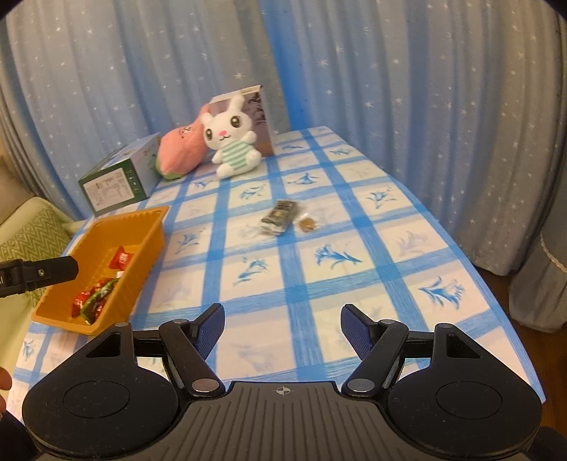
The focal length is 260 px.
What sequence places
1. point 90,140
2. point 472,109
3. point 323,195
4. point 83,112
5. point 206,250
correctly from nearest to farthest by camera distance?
point 206,250 < point 323,195 < point 472,109 < point 83,112 < point 90,140

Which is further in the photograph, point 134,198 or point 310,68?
point 310,68

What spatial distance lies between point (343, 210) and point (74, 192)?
58.00 inches

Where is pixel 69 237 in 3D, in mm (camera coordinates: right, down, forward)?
(-1184, -49, 1121)

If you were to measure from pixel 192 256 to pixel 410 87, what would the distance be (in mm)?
768

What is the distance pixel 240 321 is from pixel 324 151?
485 mm

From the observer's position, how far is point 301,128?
85.9 cm

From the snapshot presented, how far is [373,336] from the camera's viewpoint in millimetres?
93

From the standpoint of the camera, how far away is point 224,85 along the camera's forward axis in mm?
724

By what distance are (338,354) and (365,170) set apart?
402mm

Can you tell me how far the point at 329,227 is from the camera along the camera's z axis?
1.360 feet

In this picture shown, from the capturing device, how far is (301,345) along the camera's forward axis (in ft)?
0.893

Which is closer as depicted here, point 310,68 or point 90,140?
point 310,68

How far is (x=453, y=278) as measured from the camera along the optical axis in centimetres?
28.6

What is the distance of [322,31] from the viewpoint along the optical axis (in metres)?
0.601

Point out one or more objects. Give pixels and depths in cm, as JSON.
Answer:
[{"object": "table", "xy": [353, 270], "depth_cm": 34.0}, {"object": "dark packet", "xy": [279, 216], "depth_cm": 43.1}, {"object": "small brown candy", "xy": [307, 225], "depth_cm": 41.5}]

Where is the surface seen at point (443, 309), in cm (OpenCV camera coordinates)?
(18.6, 7.4, 26.0)

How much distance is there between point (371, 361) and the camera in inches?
2.64
